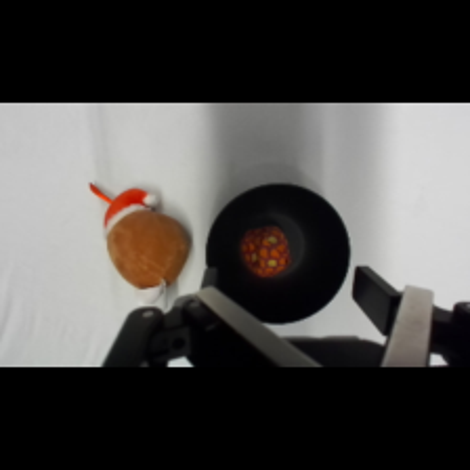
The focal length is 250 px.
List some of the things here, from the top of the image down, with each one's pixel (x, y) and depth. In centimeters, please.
- black bowl: [317, 236]; 34.8 cm
- brown plush toy: [150, 248]; 29.5 cm
- orange patterned ball: [265, 250]; 36.0 cm

